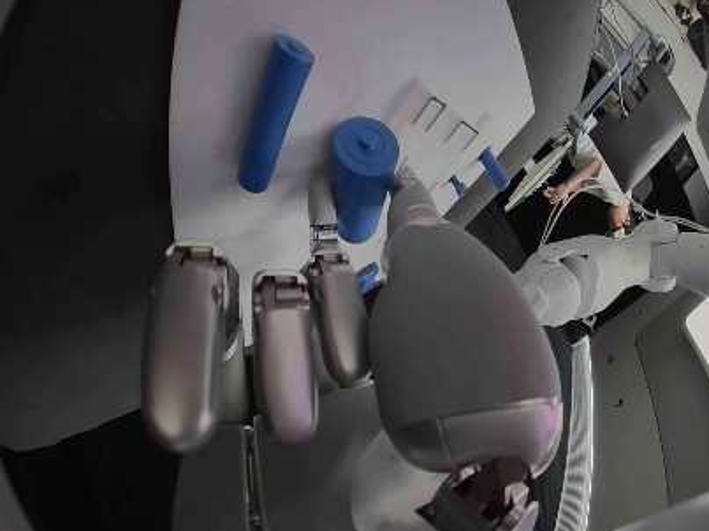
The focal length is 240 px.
Please estimate the real-world length of the longer blue rod, taking its longest visible dimension. (in cm) Round it.
Answer:
About 5 centimeters
Estimate how far from the lens the longer blue rod is. (in cm) Round it.
Answer:
About 7 centimeters
